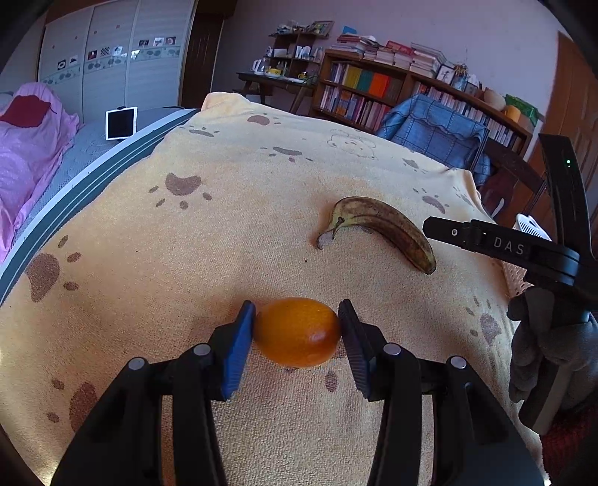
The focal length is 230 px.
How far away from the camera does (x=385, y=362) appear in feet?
0.232

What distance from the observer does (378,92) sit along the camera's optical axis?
1.290 metres

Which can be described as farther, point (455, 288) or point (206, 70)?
point (206, 70)

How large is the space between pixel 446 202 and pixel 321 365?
355 millimetres

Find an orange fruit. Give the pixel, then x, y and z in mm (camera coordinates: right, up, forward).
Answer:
(298, 331), at (0, -39, 99)

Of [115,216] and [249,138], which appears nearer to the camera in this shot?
[115,216]

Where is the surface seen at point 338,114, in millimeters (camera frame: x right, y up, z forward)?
(332, 1054, 1602)

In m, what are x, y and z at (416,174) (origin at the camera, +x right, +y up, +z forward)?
(0.237, 0.144, 0.396)

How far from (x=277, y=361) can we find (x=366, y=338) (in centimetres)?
4.6

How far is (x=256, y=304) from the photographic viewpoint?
0.146 meters

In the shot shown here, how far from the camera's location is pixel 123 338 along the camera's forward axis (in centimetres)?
10.0

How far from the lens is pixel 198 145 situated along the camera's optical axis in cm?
26.8

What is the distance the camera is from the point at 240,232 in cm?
18.7

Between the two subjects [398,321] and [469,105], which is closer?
[398,321]

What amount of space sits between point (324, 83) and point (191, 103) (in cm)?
284.8

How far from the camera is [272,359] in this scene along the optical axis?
0.344ft

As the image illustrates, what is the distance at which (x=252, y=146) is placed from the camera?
0.299 meters
